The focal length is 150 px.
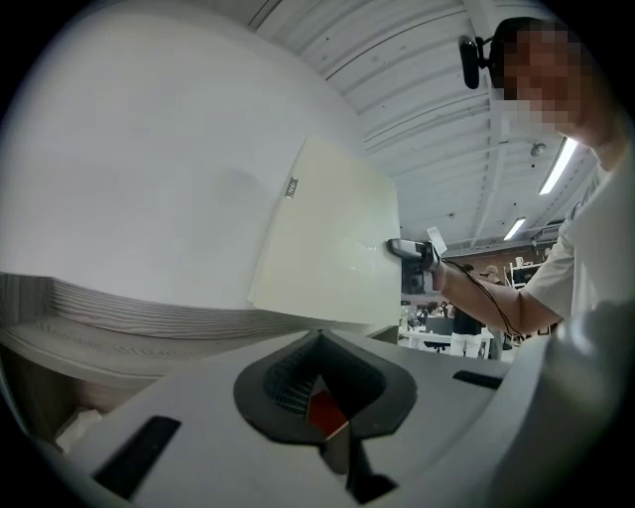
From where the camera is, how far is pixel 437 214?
2.534m

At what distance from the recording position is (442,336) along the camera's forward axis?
5.058ft

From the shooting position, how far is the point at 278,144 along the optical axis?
14.50 inches

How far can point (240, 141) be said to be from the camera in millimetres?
288

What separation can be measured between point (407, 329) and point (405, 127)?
269.3cm

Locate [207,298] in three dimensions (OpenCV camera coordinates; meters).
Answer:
(-0.181, 0.073, 0.211)

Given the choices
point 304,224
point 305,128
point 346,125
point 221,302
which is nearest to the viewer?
point 304,224

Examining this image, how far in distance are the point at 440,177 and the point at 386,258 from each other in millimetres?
2396

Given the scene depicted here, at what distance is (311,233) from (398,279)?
185 millimetres

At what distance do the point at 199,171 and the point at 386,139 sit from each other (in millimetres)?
1803

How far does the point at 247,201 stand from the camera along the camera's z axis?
288mm

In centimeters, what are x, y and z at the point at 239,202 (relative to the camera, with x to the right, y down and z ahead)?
(-15.8, -10.5, 27.6)

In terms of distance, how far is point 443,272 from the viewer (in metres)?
0.263

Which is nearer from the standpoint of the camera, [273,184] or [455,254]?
[273,184]

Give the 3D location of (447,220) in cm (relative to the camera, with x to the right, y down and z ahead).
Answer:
(287.6, -74.2, 265.2)

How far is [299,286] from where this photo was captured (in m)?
0.169

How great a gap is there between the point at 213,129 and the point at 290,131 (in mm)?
257

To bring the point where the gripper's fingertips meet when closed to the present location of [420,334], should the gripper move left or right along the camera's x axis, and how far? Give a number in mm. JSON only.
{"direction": "right", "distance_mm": 1455}

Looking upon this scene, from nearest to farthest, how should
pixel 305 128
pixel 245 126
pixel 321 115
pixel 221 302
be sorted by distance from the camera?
pixel 221 302 < pixel 245 126 < pixel 305 128 < pixel 321 115

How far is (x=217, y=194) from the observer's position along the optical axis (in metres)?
0.246

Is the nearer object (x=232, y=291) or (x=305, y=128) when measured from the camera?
(x=232, y=291)

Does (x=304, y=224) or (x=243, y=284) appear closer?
(x=304, y=224)

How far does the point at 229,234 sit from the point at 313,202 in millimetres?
171

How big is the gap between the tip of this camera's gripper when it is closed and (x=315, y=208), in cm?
14.4

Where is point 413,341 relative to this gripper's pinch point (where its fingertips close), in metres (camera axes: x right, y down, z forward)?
(1.461, 1.294, 1.769)

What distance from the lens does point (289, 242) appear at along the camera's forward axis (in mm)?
172

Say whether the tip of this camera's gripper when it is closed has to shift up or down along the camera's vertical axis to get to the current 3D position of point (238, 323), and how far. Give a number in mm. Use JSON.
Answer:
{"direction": "down", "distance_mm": 68}
